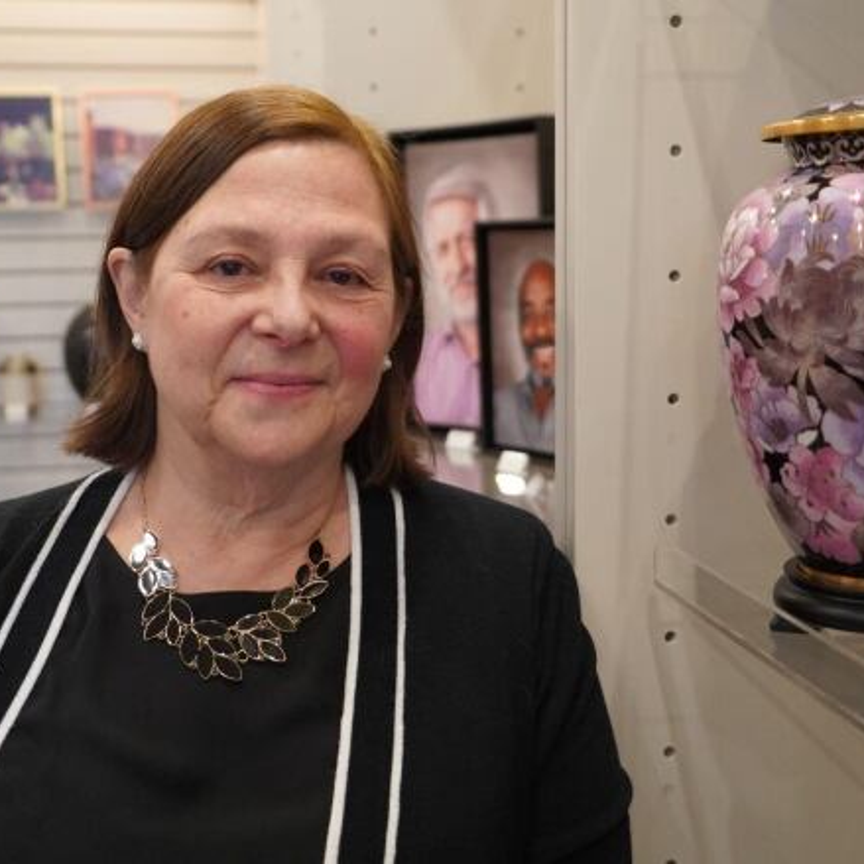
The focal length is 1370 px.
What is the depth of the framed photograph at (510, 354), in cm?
175.6
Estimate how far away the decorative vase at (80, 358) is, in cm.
312.7
